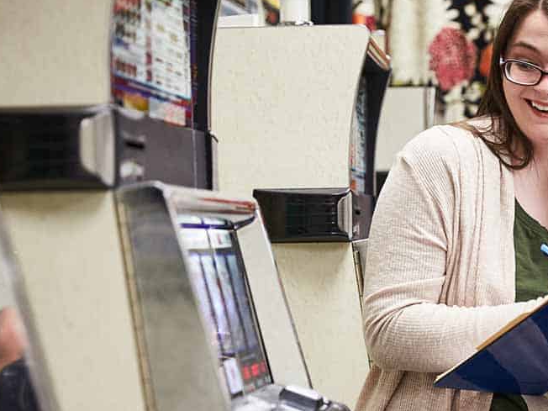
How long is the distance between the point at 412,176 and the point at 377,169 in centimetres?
185

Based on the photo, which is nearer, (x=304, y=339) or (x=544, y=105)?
(x=544, y=105)

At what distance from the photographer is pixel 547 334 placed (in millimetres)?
1672

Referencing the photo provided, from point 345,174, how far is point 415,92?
1.46 meters

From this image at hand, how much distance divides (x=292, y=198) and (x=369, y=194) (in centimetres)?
75

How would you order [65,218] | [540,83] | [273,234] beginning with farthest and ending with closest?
[273,234] > [540,83] > [65,218]

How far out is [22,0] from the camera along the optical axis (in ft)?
4.13

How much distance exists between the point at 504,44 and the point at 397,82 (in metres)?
2.27

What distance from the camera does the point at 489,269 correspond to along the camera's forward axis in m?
1.88

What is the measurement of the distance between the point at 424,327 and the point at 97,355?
684mm

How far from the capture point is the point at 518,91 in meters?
1.93

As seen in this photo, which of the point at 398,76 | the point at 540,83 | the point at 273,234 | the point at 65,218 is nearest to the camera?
the point at 65,218

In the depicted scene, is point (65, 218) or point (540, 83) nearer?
point (65, 218)

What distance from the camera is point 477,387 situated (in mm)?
1813

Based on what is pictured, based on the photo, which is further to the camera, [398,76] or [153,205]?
[398,76]

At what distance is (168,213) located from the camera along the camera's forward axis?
1.28 meters

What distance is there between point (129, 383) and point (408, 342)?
647mm

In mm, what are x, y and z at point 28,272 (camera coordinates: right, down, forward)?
(-255, 70, 1257)

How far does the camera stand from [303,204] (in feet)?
8.08

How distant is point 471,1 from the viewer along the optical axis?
4.27 m

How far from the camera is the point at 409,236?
6.10 feet

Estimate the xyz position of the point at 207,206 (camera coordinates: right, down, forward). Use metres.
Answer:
(-0.08, 0.00, 1.45)

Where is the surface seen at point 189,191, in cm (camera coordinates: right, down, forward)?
(-10, -2, 139)
